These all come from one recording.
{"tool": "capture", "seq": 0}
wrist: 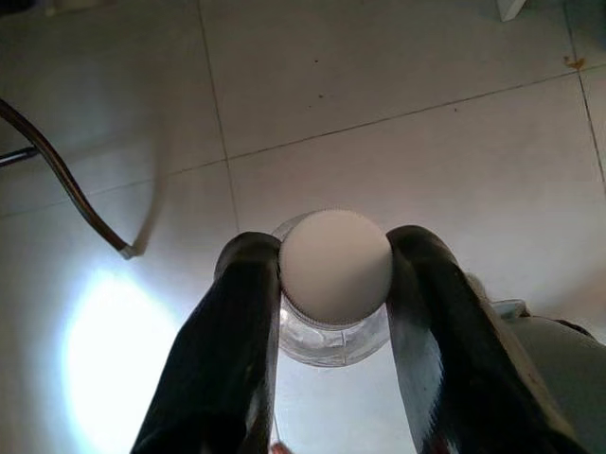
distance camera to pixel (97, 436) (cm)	77.1
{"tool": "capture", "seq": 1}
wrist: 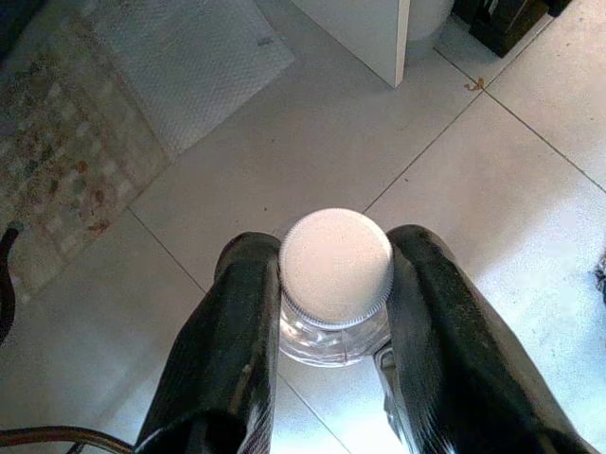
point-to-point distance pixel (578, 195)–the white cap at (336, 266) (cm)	63.6
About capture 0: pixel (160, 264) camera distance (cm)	72.0
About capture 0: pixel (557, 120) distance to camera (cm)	58.6
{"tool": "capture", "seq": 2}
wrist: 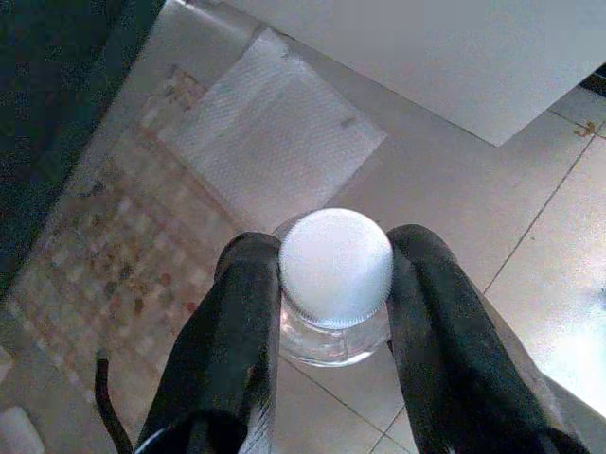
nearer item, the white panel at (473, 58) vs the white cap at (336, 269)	white cap
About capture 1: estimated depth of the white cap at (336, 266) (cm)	8.7
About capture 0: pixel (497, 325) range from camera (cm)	6.1
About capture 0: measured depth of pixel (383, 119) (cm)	63.5
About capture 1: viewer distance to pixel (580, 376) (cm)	57.4
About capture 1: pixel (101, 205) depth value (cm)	76.5
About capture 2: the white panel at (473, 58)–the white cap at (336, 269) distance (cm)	41.2
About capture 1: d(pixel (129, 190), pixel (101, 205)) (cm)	7.1
